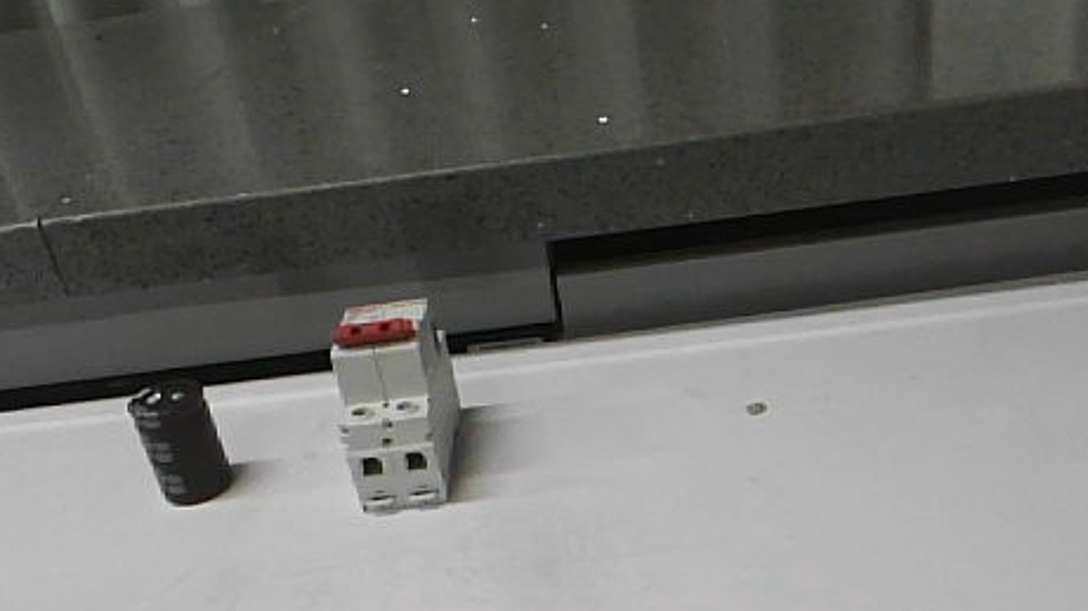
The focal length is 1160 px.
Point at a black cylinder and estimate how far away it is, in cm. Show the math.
Pixel: (168, 414)
Edges: (159, 383), (205, 499)
Size in pixels = √((205 - 159)² + (499 - 383)²) = 125 px
True size ≈ 5.2 cm
Depth = focal length · true size / size in pixels = 1160 · 5.2 / 125 = 48.3 cm
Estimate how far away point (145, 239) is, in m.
0.529
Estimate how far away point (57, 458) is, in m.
0.541
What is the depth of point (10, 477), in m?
0.531
